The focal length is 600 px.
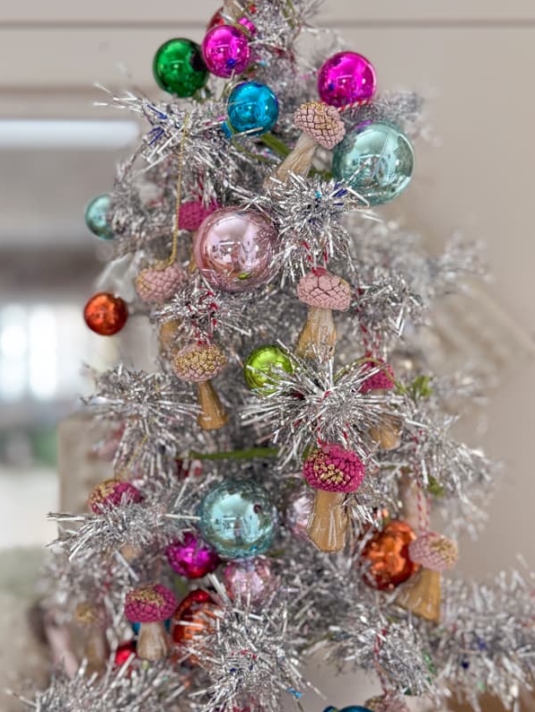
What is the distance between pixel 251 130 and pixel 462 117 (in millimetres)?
696

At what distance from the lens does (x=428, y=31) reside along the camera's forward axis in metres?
1.02

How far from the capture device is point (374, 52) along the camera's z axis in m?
1.03

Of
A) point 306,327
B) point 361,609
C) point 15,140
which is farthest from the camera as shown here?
point 15,140

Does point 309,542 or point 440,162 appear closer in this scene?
point 309,542

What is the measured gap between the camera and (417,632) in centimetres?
62

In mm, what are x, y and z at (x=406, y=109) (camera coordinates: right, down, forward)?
(129, -229, 559)

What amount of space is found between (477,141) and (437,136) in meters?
0.07

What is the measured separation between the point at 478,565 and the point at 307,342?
0.79 metres

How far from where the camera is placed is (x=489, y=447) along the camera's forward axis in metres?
1.09

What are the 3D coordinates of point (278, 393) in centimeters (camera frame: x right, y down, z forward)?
(1, 3, 47)

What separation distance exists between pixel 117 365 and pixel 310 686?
1.09 ft

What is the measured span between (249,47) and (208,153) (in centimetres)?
13

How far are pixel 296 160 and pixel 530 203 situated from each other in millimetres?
701

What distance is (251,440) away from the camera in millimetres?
647

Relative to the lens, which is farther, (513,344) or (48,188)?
(48,188)

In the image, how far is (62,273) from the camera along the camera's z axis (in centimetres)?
136

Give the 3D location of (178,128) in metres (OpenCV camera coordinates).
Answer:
(-0.07, -0.18, 0.48)

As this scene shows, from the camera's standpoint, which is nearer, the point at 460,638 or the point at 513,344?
the point at 460,638

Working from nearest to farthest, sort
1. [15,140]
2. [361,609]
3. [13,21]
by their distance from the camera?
[361,609]
[13,21]
[15,140]

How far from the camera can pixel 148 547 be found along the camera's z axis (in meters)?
0.61

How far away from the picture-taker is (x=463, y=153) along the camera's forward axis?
1.06 meters

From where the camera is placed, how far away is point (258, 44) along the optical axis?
20.8 inches
